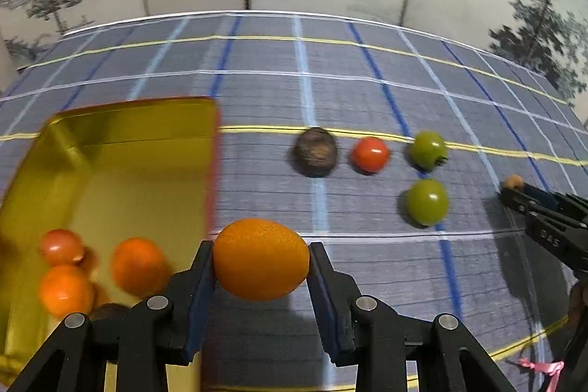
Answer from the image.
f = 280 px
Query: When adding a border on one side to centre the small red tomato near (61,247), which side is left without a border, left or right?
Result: right
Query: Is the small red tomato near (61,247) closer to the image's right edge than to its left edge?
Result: no
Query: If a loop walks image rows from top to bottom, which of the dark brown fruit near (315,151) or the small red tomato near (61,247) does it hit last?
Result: the small red tomato
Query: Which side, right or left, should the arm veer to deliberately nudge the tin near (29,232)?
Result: left
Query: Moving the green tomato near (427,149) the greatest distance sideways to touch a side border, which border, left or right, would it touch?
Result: left
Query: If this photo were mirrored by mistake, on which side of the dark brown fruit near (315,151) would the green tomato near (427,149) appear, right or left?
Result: left
